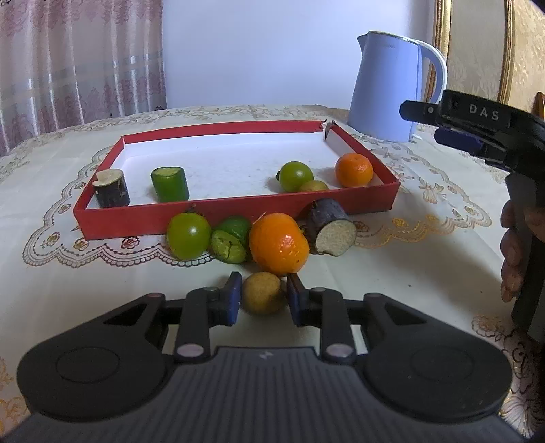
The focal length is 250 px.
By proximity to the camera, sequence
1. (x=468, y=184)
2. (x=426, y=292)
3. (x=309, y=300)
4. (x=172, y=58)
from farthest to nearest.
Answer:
(x=172, y=58)
(x=468, y=184)
(x=426, y=292)
(x=309, y=300)

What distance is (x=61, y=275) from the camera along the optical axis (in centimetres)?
15.6

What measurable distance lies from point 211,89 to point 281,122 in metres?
0.92

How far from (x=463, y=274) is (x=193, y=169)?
318 millimetres

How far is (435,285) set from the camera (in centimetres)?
17.4

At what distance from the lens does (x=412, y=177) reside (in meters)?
0.33

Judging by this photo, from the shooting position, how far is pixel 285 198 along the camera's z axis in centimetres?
20.5

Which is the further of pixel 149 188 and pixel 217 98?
pixel 217 98

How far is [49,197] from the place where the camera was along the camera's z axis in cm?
24.3

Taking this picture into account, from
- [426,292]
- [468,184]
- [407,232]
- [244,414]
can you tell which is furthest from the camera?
[468,184]

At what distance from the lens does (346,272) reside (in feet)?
0.61

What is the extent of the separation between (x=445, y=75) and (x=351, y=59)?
0.64m

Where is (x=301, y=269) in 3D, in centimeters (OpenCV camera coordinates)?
(2.6, 4.0, 18.7)

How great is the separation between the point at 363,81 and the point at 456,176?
0.868 feet

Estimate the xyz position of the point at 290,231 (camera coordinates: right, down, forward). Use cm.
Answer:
(1.6, 1.0, 16.5)

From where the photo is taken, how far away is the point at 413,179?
1.063ft

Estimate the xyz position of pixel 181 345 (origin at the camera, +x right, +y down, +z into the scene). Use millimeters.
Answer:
(-24, 36, 62)

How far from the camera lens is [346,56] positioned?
0.88 m

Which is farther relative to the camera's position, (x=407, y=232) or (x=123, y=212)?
(x=407, y=232)

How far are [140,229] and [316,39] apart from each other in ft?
3.46

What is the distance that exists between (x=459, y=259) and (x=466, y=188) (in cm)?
21.3

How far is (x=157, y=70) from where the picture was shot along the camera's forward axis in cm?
106.5

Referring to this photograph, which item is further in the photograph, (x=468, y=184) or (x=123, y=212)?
(x=468, y=184)
